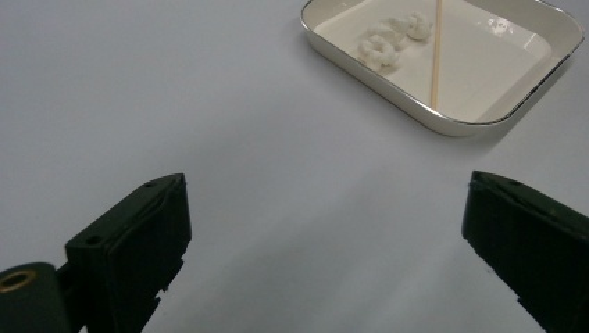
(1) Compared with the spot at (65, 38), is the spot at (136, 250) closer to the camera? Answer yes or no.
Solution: Yes.
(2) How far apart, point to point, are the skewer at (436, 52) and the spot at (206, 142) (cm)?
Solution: Roughly 16.8 cm.
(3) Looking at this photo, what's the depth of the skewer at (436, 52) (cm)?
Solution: Roughly 20.8 cm.
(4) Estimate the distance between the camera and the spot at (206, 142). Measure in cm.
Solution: Roughly 16.8 cm.
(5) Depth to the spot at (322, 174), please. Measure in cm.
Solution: Roughly 15.7 cm.
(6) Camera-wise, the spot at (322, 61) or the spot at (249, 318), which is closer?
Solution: The spot at (249, 318).
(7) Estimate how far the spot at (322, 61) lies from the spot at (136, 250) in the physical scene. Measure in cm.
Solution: Roughly 17.6 cm.
